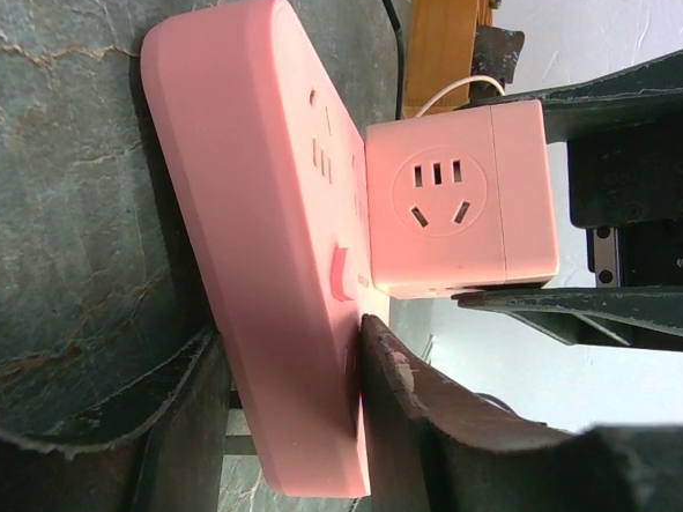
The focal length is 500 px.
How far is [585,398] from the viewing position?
77.9 centimetres

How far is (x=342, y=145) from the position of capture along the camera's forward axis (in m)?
0.142

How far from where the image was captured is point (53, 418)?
0.299 feet

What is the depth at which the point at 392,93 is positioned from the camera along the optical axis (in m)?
0.354

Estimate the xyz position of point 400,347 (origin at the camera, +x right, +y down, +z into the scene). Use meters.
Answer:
(0.013, 0.021, 0.118)

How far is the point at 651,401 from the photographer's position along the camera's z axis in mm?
754

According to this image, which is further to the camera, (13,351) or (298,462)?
(298,462)

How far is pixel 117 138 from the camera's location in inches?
3.99

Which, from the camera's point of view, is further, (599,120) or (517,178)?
(599,120)

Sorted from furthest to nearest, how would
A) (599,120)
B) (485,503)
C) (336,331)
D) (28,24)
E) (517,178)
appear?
(599,120)
(517,178)
(336,331)
(28,24)
(485,503)

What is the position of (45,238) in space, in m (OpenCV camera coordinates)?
(-0.054, -0.003, 0.086)

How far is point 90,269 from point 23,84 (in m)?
0.036

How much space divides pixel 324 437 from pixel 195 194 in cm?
6.9

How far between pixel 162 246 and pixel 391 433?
7.0 centimetres

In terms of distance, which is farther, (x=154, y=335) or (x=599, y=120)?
(x=599, y=120)

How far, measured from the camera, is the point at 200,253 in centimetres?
10.9

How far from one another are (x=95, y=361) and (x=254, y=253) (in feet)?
0.133

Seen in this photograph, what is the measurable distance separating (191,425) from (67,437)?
2.4 cm

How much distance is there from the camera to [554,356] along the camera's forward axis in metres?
0.785

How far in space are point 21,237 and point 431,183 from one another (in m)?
0.124

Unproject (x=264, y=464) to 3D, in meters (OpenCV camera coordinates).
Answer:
(-0.021, 0.056, 0.133)

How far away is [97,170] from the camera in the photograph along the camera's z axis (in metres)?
0.097

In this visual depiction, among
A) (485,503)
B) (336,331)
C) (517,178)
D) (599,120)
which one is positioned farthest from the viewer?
(599,120)
